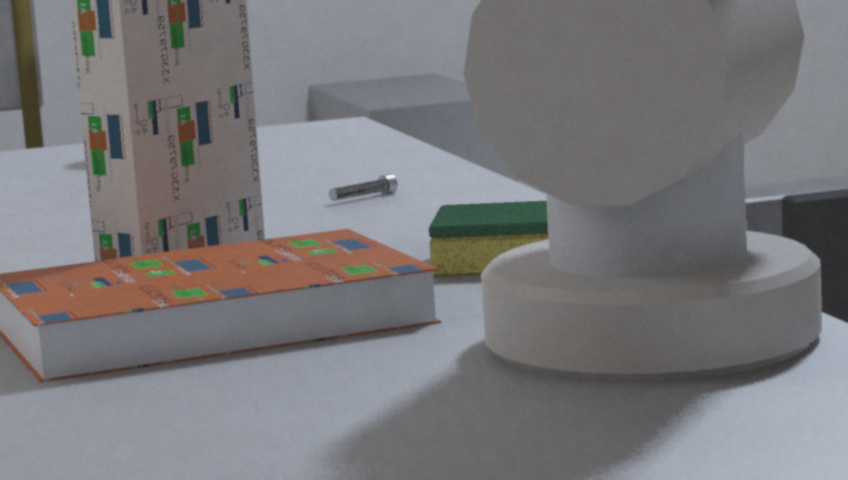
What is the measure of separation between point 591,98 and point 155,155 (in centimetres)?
28.5

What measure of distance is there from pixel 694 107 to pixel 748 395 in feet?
0.36

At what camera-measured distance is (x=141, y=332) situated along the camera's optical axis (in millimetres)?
838

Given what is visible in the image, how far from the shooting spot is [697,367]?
76.3 centimetres

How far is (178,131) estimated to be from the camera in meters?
0.98

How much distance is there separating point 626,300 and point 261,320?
17.6 centimetres

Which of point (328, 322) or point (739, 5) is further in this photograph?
point (328, 322)

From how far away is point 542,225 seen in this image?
0.97 m

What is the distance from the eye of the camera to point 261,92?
4760 mm

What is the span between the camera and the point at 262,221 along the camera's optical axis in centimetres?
103.3

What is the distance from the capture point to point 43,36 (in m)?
4.59

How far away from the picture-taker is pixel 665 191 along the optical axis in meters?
0.78

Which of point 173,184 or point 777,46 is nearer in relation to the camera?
point 777,46

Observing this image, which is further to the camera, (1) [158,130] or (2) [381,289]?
(1) [158,130]

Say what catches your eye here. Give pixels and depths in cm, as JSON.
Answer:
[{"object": "bolt", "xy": [366, 188], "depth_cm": 122.9}]

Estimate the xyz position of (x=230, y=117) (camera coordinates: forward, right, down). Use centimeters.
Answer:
(100.9, -9.8, -6.2)

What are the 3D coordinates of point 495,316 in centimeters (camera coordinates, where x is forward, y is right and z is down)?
(80.5, 2.9, 3.1)

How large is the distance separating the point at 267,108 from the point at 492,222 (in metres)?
3.82
